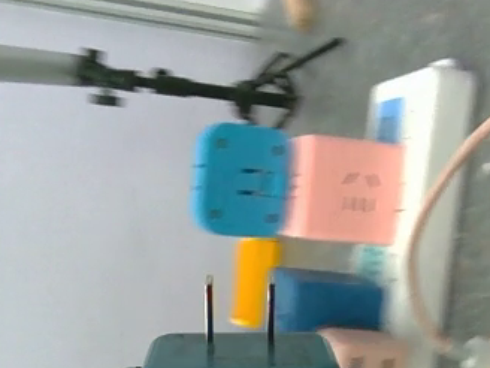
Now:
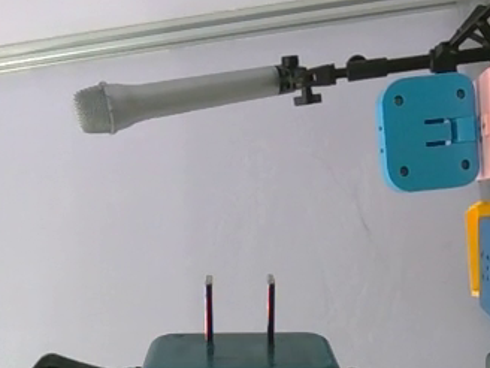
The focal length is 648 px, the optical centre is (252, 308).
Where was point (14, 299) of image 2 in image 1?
out of view
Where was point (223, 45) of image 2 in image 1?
[13, 10]
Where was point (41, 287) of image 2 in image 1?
out of view
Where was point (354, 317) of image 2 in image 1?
[115, 326]
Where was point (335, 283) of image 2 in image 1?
[100, 288]
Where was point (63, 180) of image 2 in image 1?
out of view
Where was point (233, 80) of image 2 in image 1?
[30, 59]
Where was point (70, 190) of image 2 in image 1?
out of view
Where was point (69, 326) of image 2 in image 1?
out of view
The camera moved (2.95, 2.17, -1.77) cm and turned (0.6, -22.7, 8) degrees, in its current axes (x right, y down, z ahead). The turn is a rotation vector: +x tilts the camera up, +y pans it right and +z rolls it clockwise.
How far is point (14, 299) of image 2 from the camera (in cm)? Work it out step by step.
Same point in image 1: out of view, so can't triangulate
Estimated depth ≈ 96.6 cm
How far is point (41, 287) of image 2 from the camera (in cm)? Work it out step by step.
Same point in image 1: out of view, so can't triangulate
Estimated depth ≈ 96.2 cm
